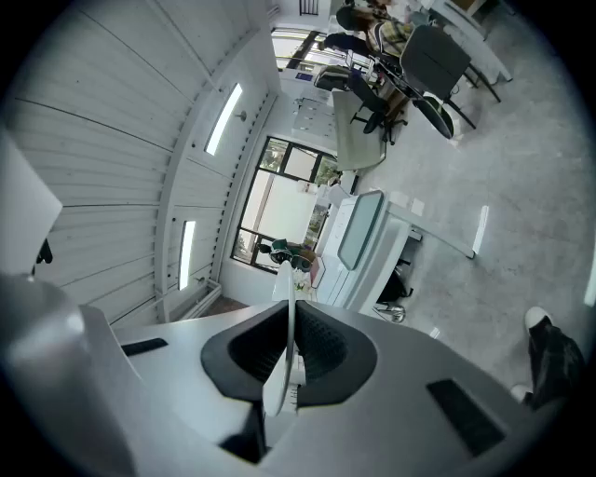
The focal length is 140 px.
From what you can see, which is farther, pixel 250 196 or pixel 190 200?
pixel 250 196

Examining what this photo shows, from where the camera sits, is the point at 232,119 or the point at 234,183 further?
the point at 234,183

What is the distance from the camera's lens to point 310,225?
12.432 feet

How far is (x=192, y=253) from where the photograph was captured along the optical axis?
8.641 ft

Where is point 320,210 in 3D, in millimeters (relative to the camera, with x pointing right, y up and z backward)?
(679, 665, -3727)

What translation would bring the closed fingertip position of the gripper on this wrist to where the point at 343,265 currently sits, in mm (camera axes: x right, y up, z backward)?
(244, -103, -569)

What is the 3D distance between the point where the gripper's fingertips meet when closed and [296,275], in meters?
0.959

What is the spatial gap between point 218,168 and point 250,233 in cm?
190.3

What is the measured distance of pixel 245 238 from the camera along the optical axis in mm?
3888

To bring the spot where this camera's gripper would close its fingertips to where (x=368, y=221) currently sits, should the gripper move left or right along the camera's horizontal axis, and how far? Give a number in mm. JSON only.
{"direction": "right", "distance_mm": 299}

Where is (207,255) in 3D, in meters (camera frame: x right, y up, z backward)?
(-2.274, -0.540, -3.280)

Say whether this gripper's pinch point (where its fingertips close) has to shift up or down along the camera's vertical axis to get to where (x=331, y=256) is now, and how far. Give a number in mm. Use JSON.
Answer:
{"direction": "down", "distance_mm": 88}

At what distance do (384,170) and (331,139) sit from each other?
139.9 cm

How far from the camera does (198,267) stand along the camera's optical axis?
3022mm

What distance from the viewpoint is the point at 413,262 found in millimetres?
1036

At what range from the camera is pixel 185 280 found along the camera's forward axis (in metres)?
2.022

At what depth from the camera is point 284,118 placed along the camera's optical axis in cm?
303.9

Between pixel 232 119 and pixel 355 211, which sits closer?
pixel 355 211

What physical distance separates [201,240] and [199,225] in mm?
417

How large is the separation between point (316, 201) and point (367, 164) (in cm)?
162.2

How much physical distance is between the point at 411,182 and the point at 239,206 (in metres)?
3.610

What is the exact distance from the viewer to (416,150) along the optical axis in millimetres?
1270

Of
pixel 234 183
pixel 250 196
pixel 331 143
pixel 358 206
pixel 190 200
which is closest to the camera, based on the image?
pixel 358 206

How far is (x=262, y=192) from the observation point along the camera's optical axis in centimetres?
369.8

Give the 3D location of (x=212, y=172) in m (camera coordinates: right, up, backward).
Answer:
(-1.635, 1.227, -2.435)

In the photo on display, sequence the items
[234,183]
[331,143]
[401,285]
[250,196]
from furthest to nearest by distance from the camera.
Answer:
[250,196], [234,183], [331,143], [401,285]

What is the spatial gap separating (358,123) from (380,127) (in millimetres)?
449
